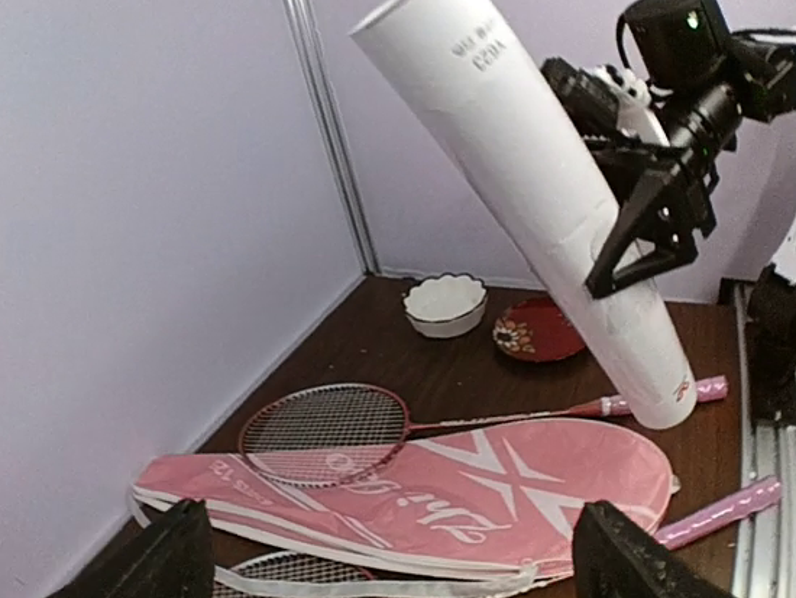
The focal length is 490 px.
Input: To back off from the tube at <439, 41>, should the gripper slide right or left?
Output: Left.
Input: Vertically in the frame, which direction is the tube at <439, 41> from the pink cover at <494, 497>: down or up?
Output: Up.
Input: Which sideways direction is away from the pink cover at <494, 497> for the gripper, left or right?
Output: Left.
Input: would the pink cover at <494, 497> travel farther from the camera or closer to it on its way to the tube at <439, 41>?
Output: Closer.
